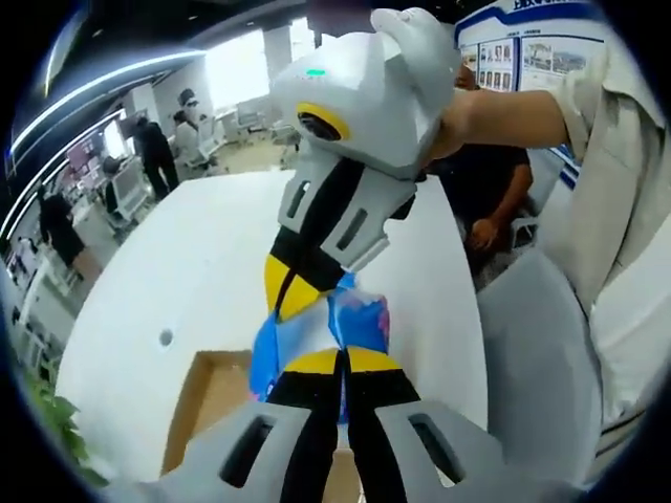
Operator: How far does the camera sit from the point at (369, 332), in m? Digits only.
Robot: 0.13
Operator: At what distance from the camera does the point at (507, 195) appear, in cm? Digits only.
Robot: 71
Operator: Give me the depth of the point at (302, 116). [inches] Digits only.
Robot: 3
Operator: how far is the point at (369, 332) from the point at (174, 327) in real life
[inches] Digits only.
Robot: 17
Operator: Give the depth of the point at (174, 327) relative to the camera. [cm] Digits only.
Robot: 34
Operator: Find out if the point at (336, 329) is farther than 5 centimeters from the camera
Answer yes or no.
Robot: yes
